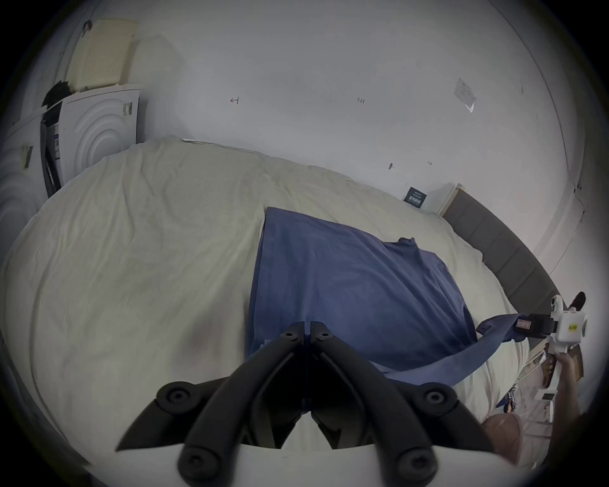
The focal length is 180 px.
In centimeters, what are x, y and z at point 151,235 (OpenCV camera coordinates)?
(-27.9, -1.6, 25.2)

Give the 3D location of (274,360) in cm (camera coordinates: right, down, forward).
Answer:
(-1.3, 4.9, 6.6)

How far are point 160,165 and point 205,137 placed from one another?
52.3cm

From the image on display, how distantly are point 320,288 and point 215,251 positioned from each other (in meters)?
0.187

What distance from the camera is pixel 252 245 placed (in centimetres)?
32.0

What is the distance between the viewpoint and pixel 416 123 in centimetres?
79.4

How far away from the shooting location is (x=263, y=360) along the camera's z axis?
0.214ft

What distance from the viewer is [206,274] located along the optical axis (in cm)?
24.4

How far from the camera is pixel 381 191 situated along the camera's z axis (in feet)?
3.353

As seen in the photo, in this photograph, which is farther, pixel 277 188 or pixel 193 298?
pixel 277 188

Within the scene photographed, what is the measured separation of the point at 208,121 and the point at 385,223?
104.6 centimetres

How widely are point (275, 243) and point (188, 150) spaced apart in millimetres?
667

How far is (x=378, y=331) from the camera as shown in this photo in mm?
265

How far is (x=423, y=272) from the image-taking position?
0.426m

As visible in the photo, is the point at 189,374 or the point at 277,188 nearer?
the point at 189,374

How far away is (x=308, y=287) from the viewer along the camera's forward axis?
29.0 centimetres

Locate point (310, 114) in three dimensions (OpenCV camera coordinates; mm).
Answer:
(29, -685, 797)

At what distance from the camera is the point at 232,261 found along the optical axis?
27.8cm

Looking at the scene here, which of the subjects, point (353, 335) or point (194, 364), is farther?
point (353, 335)

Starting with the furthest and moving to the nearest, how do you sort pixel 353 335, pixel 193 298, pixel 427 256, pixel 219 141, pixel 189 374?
pixel 219 141, pixel 427 256, pixel 353 335, pixel 193 298, pixel 189 374

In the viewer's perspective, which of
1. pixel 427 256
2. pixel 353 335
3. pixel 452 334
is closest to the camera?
pixel 353 335

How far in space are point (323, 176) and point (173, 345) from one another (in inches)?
32.98

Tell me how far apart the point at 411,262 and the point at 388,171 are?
793 mm
